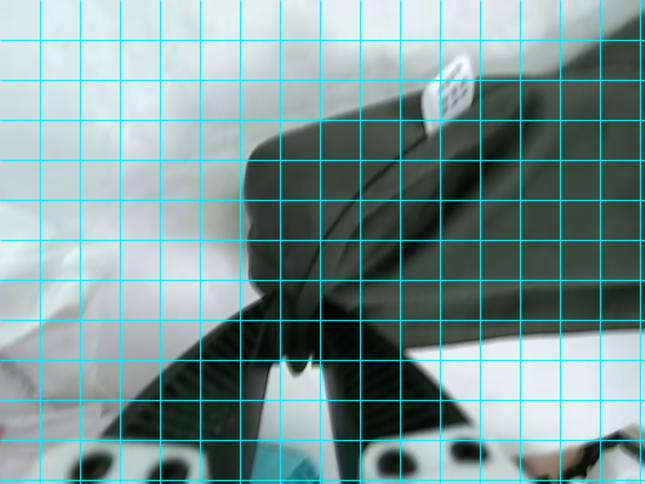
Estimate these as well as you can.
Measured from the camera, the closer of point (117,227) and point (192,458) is point (192,458).
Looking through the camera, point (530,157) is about 6 inches away.
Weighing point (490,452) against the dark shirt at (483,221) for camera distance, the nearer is point (490,452).
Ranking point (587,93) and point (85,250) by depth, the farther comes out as point (85,250).
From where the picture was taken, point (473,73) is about 6 inches away.
